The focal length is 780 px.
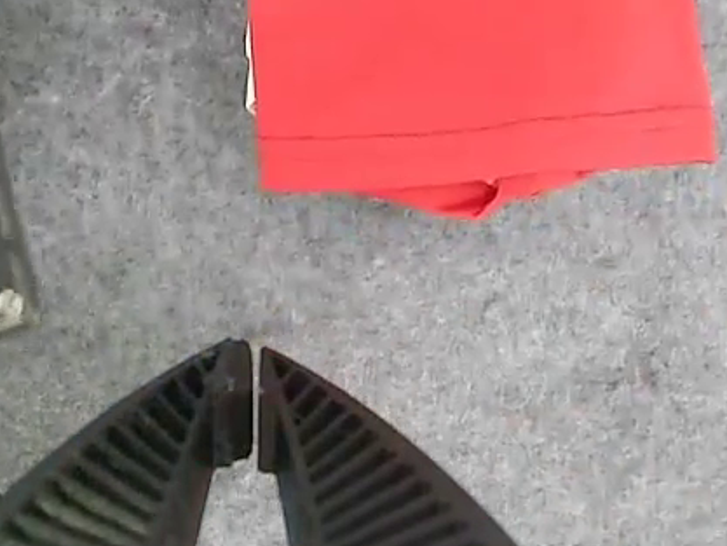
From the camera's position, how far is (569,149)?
0.773 ft

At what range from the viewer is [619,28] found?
24.0cm

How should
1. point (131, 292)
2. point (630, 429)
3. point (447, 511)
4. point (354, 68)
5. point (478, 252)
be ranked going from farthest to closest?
point (630, 429)
point (478, 252)
point (131, 292)
point (354, 68)
point (447, 511)

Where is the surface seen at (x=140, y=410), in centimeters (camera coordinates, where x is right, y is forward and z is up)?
(-3.2, 11.1, -2.0)

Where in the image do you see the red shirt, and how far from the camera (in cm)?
[466, 11], 23.3 cm

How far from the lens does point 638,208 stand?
314 mm

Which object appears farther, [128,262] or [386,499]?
[128,262]

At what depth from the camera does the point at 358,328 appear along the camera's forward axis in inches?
11.30

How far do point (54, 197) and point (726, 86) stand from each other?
0.253m

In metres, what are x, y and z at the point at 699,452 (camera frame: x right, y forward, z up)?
(0.141, 0.347, -0.075)

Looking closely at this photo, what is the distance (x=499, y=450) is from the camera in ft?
1.040

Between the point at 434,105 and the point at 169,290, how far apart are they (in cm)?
10.7

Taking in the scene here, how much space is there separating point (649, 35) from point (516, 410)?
14.8 cm

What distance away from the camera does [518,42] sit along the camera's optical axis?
0.773 feet

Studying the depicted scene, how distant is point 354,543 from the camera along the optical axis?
9.1cm

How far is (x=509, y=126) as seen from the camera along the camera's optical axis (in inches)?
9.23

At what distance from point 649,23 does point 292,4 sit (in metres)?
0.108

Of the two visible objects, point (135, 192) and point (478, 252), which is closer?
point (135, 192)
